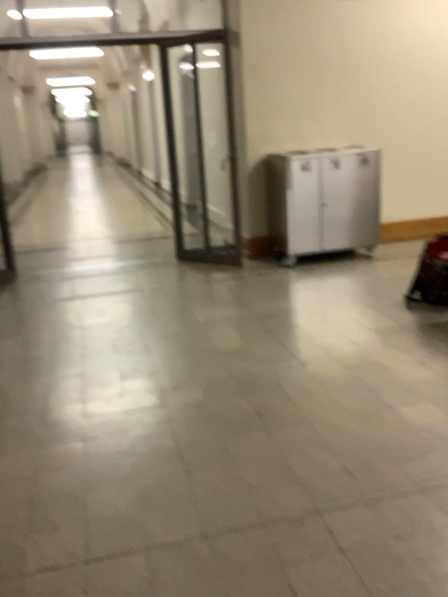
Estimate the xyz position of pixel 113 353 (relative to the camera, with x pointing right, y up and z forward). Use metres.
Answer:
(-0.69, -0.34, 3.76)

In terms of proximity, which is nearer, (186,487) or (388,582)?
(388,582)

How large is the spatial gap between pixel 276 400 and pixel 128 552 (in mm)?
1182

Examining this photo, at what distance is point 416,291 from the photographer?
169 inches

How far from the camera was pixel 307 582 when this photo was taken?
1.83 meters

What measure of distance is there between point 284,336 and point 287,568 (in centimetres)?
204

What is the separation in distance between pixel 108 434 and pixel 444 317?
2.38 m

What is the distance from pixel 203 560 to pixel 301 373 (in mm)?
1487

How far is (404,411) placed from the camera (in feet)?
9.16

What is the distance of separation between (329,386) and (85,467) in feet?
4.20

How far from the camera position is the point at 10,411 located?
3046 millimetres

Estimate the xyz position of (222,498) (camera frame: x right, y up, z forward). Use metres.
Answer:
(0.00, -0.74, 2.26)

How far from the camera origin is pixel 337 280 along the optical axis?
4.89 meters

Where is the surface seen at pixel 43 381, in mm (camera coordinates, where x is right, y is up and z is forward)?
(-1019, -469, 3399)

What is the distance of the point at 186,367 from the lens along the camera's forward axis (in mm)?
3484

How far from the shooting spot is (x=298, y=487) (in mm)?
2294

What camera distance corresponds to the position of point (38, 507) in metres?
2.27

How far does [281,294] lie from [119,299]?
4.28 ft

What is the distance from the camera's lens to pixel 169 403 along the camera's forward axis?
304 centimetres
